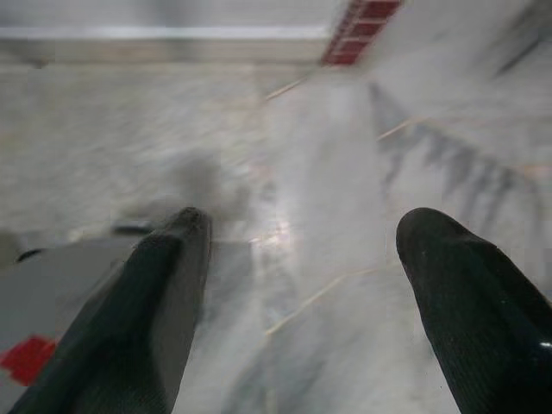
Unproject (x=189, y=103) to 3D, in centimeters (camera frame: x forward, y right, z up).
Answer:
(63.2, -15.5, 18.1)

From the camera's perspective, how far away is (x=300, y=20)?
53.0 centimetres

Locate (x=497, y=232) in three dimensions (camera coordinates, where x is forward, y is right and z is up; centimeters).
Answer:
(69.8, 44.6, -5.7)

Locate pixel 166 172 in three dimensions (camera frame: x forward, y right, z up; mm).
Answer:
(630, -196, 58)

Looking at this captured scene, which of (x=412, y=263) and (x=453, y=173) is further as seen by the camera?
(x=453, y=173)

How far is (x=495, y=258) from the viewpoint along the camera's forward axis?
70mm

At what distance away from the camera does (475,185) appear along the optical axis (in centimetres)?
70.1

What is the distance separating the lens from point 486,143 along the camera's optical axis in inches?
28.56

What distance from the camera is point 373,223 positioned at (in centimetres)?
66.2

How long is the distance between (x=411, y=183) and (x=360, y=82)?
8.47 inches

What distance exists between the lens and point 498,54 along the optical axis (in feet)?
2.580

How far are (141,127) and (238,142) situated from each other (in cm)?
17.5

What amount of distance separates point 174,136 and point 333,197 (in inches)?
12.22

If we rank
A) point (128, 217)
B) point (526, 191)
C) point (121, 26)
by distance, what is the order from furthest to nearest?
1. point (526, 191)
2. point (128, 217)
3. point (121, 26)

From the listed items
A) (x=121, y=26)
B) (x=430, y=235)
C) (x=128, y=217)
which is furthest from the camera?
(x=128, y=217)

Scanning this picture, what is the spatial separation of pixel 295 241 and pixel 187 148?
0.849 ft

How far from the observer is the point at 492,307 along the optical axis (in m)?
0.061

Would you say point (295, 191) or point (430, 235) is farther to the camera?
point (295, 191)

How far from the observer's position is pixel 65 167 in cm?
61.5

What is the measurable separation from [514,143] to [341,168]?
0.406 m

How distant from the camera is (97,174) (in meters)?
0.620

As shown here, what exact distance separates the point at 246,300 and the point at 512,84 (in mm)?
750

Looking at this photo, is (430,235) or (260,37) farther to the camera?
(260,37)
